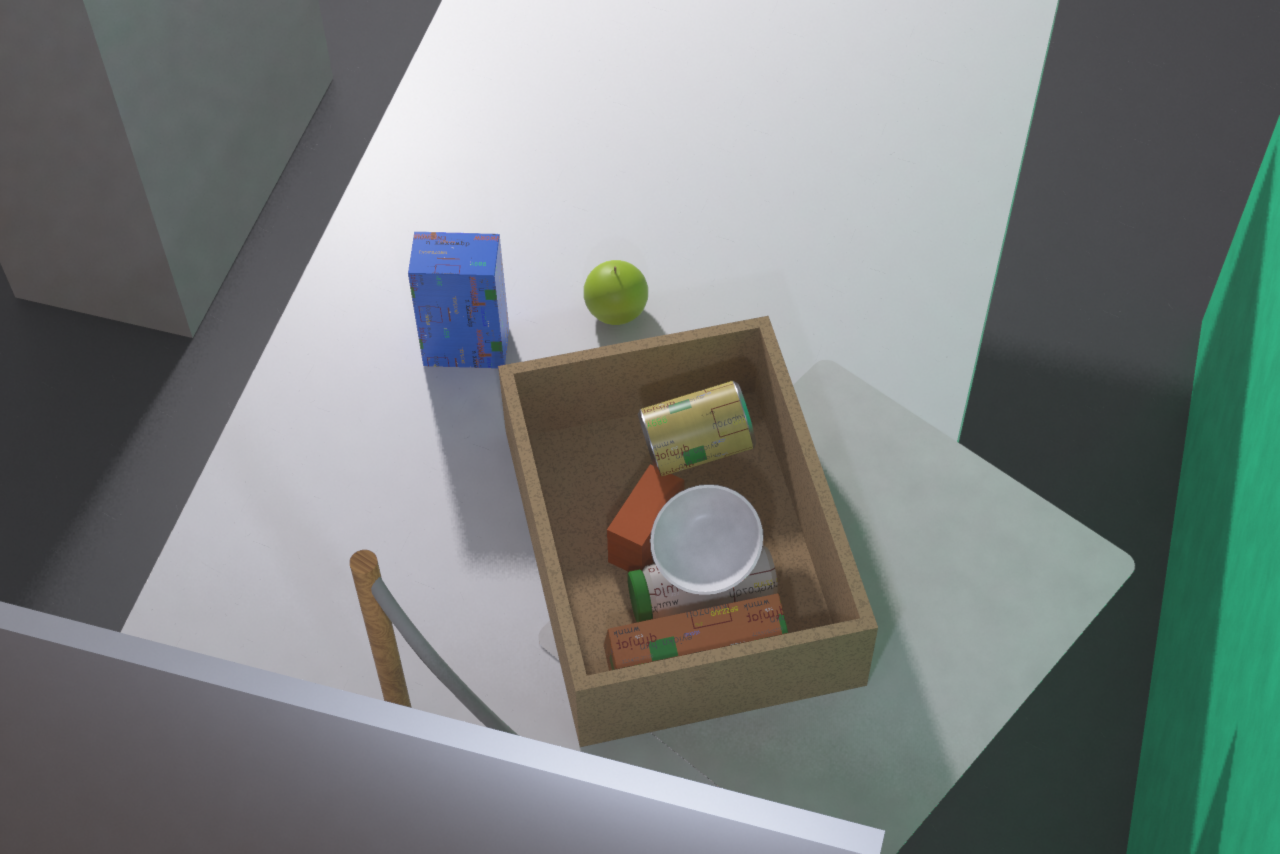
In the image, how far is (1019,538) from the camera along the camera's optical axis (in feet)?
6.607

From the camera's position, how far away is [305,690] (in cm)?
130.9

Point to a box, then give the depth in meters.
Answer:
(694, 632), 1.844 meters

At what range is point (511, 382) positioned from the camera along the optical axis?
6.533 feet

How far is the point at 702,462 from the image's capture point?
6.413ft

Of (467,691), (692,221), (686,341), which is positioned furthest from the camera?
(692,221)

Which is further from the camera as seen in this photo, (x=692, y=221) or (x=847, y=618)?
(x=692, y=221)

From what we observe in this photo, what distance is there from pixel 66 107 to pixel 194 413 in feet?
1.835

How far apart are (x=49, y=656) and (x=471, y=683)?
625mm

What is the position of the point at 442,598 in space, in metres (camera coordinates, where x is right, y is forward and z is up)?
(-0.209, 1.978, -0.181)

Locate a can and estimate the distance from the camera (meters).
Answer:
(697, 428), 1.929 meters

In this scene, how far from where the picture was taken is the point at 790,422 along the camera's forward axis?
196.8 centimetres

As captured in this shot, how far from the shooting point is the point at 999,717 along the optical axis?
6.200 feet

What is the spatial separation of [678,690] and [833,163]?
0.808 meters

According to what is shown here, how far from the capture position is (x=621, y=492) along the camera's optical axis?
204.9 cm

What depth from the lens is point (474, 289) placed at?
6.697 ft

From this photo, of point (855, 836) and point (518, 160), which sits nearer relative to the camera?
point (855, 836)

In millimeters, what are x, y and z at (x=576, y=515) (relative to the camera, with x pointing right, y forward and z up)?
(-69, 2032, -96)

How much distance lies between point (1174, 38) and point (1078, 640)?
135.2cm
